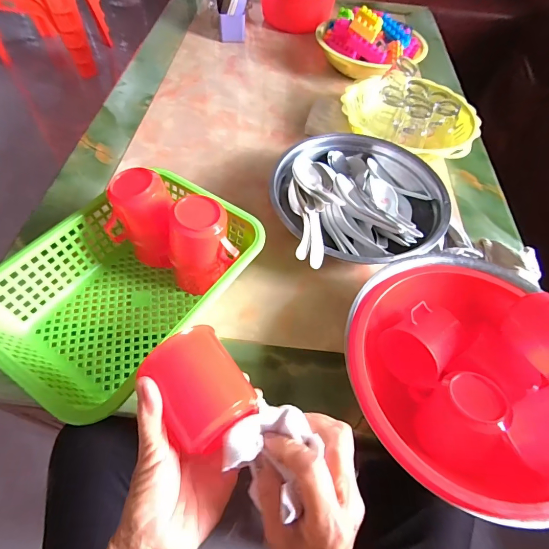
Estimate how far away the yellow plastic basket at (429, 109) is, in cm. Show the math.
Endpoints: (346, 87), (477, 138)
True span: about 26.4 cm
Span in the image = sqrt((477 - 346)^2 + (138 - 87)^2) = 141 px
Focal length: about 350 px
Depth = focal length * true span / span in the image = 350 * 26.4 / 141 = 65.5 cm
